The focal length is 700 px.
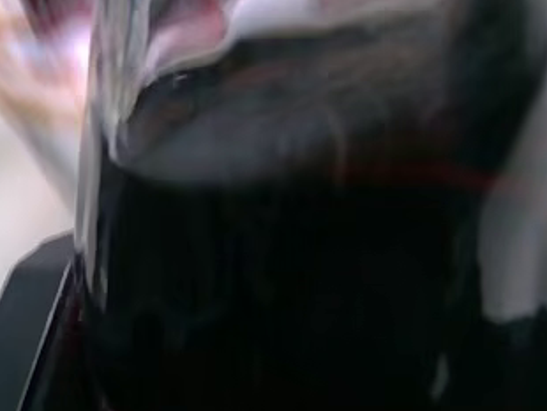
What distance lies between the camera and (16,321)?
66mm

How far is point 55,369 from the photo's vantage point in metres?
0.06

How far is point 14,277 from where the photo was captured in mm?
72

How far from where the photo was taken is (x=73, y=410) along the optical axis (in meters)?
0.07

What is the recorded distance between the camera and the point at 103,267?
6.6cm

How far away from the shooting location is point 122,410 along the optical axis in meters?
0.07

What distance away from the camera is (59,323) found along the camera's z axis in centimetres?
6.6

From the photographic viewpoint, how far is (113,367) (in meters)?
0.07
